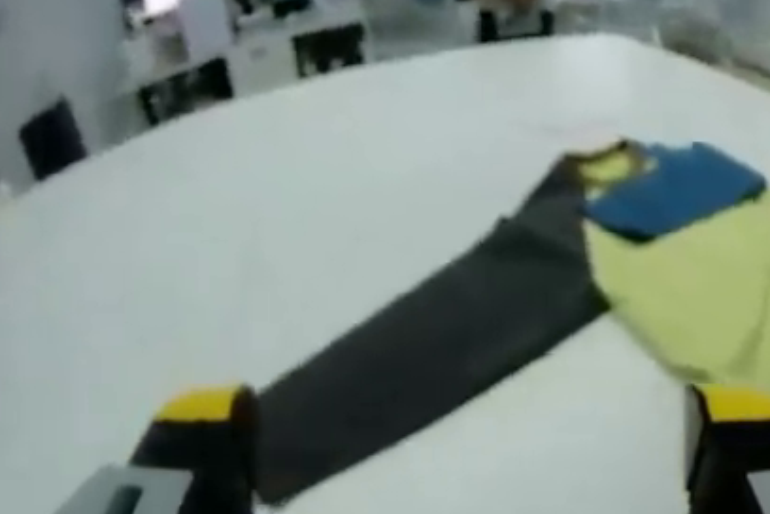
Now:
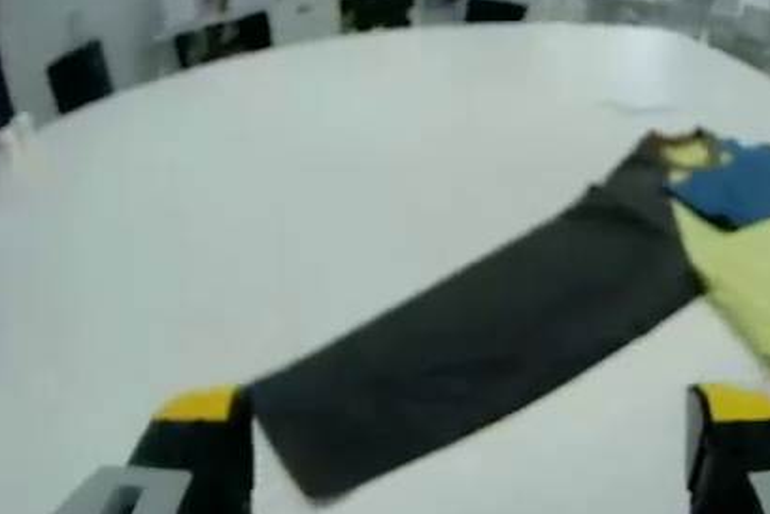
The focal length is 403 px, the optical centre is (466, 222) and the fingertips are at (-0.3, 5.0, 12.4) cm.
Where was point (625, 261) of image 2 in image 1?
[531, 287]
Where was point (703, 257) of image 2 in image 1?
[609, 274]
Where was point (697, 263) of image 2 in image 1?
[602, 281]
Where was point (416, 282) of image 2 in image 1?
[359, 312]
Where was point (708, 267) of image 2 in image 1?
[615, 283]
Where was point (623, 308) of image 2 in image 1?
[526, 332]
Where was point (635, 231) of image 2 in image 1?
[543, 256]
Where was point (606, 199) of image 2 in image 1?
[517, 229]
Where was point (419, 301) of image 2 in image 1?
[359, 331]
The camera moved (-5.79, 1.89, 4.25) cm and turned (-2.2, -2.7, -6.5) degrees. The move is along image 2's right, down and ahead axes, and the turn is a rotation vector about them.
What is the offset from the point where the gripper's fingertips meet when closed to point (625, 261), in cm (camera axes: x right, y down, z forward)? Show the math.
Match in image 1: (531, 287)
Lens distortion: too large to triangulate
Estimated depth ≈ 29.3 cm
Right of the camera ≈ 12.3 cm
Down from the camera ≈ 3.0 cm
Offset = (right, down, depth) − fingertips = (12.3, 3.0, 29.3) − (-0.3, 5.0, 12.4) = (12.6, -2.0, 16.9) cm
Would the fingertips close on that exact spot? no
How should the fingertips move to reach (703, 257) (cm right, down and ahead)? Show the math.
Match in image 1: (609, 274)
Lens distortion: too large to triangulate
Estimated depth ≈ 28.9 cm
Right of the camera ≈ 19.5 cm
Down from the camera ≈ 2.9 cm
Offset = (right, down, depth) − fingertips = (19.5, 2.9, 28.9) − (-0.3, 5.0, 12.4) = (19.8, -2.1, 16.5) cm
Would the fingertips close on that exact spot? no
